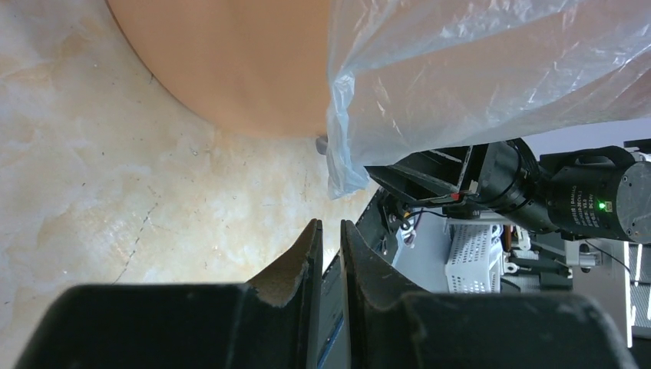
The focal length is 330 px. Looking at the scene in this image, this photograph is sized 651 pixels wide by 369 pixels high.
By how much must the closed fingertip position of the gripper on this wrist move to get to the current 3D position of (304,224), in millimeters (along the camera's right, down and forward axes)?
(-26, 20, 178)

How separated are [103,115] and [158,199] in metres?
0.05

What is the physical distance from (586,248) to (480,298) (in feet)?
3.78

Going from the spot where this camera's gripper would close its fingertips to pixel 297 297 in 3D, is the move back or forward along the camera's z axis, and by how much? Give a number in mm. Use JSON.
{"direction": "back", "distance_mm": 82}

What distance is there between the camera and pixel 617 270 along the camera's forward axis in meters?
0.88

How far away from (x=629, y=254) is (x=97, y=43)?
1167mm

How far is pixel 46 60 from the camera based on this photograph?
15.2 centimetres

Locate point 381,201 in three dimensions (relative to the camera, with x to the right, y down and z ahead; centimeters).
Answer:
(7.4, 2.4, 49.0)

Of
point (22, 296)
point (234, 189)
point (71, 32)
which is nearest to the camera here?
point (22, 296)

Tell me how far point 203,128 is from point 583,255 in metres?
1.09

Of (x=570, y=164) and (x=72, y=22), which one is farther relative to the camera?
(x=570, y=164)

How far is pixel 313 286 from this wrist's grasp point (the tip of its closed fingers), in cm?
5.6

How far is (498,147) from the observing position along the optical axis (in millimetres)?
258

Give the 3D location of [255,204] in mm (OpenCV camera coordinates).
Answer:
(-61, 16, 268)

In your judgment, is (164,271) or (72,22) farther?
(164,271)

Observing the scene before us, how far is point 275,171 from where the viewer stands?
29.3cm

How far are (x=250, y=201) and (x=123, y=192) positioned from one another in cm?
9.8

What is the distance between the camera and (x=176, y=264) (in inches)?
8.05

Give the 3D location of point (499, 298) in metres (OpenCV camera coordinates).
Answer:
(0.017, 0.011, 0.032)

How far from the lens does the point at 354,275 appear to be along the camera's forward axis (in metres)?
0.09

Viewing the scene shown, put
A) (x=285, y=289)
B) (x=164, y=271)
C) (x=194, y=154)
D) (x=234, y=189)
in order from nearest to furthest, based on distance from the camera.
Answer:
(x=285, y=289) < (x=164, y=271) < (x=194, y=154) < (x=234, y=189)

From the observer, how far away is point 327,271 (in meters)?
0.36

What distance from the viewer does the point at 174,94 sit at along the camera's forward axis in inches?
7.79

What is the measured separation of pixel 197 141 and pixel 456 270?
77.5cm

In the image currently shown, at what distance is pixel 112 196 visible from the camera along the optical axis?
174 mm

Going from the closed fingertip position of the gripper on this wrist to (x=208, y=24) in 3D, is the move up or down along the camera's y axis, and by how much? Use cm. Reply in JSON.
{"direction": "up", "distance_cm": 9.0}
